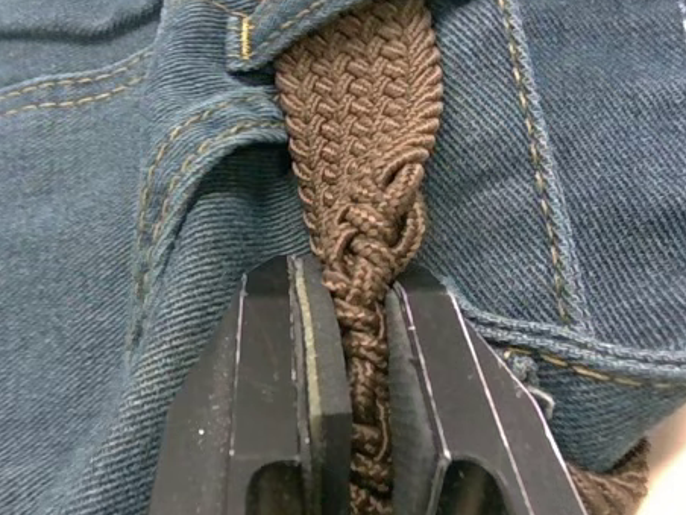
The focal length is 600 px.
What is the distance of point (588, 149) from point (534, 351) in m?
0.034

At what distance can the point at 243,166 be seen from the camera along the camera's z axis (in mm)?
100

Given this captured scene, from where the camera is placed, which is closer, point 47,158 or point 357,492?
point 357,492

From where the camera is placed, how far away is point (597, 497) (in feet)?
0.292

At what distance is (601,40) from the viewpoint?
0.103m

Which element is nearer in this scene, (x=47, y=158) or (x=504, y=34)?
(x=504, y=34)

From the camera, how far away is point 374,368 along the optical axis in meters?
0.082

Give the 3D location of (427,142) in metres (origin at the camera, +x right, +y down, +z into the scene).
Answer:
(0.013, -0.019, 0.096)

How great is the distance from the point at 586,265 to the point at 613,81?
33 millimetres

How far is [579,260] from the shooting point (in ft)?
0.300

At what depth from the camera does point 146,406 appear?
3.27 inches

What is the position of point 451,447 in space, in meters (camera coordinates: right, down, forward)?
(0.011, 0.019, 0.061)

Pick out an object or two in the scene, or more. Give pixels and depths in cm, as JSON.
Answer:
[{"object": "braided belt", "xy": [358, 97], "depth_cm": 9.9}]

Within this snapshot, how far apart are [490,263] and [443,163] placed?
1.8 cm

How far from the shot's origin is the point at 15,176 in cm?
12.0

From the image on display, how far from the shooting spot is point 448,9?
0.102 metres

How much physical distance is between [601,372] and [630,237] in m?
0.021

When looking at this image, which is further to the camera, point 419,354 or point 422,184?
point 422,184
